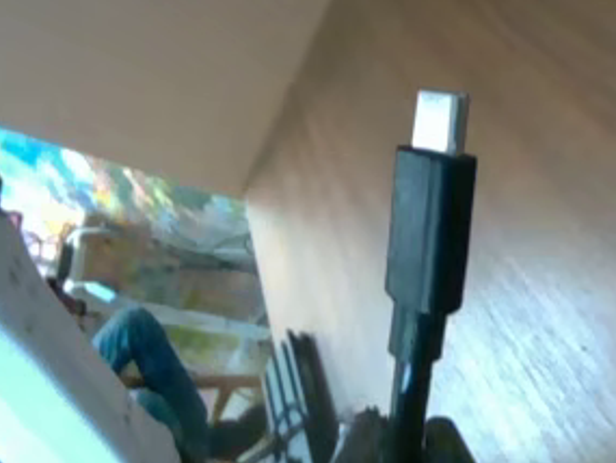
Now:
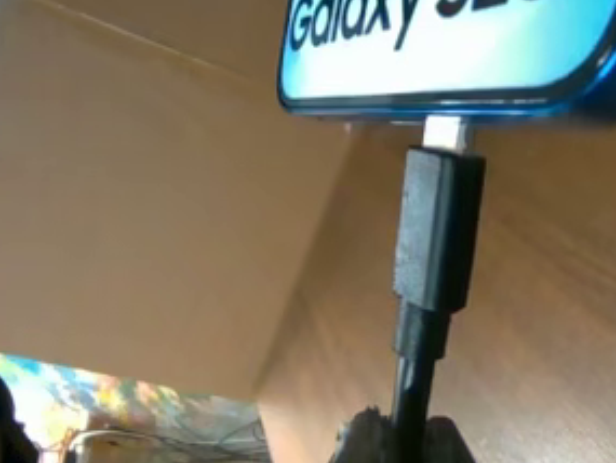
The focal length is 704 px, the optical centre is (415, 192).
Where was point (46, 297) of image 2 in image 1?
[33, 71]
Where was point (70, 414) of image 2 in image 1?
[67, 211]
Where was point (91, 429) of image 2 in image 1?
[88, 226]
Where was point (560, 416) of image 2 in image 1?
[541, 214]
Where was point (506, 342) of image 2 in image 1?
[496, 143]
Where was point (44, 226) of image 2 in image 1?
out of view
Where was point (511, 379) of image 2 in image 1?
[496, 178]
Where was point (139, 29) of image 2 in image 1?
out of view
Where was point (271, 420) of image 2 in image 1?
[258, 222]
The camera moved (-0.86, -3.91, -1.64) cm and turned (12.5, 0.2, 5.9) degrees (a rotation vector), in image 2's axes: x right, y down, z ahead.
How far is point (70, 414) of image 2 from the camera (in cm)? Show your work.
In image 1: (67, 211)
Lens distortion: small
With the camera's turn undone = (67, 211) rotated by (-12.5, -0.2, -5.9) degrees = (63, 406)
Parallax in y = 406 - 414 = -8 px, too small to triangulate
Depth by eye ≈ 227.9 cm
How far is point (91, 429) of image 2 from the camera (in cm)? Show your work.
In image 1: (88, 226)
Lens distortion: small
With the camera's turn undone = (88, 226) rotated by (-12.5, -0.2, -5.9) degrees = (85, 420)
Parallax in y = 420 - 429 = -9 px, too small to triangulate
Depth by eye ≈ 227.9 cm
